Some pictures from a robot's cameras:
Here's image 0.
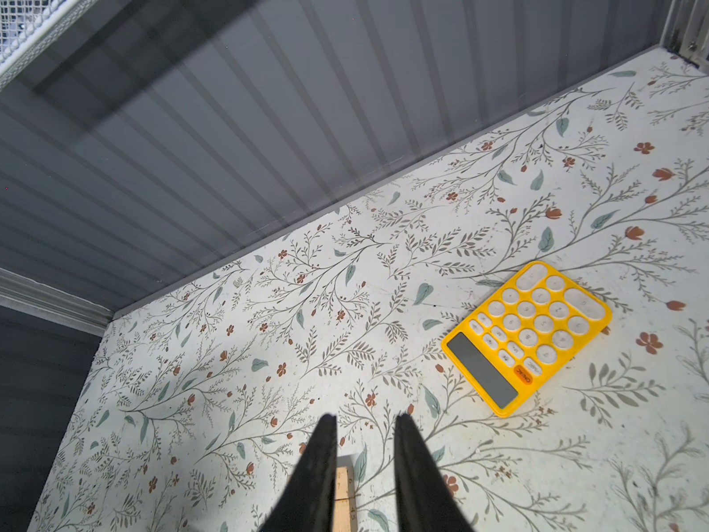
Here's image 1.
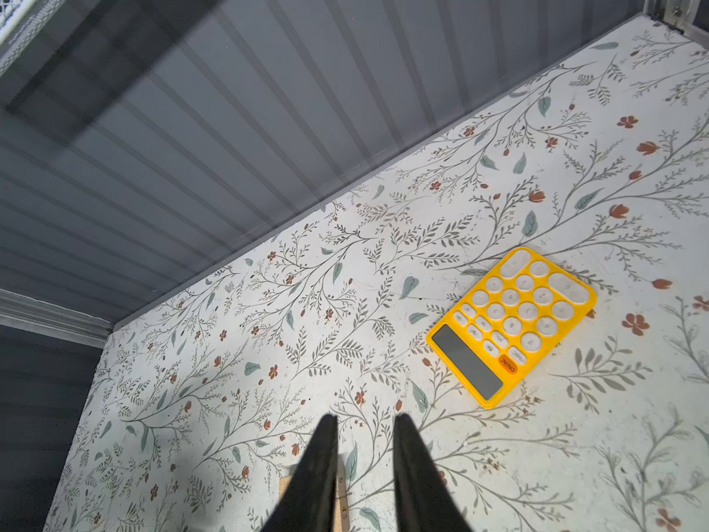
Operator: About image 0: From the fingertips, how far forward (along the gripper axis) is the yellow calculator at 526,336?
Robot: Around 16.0 cm.
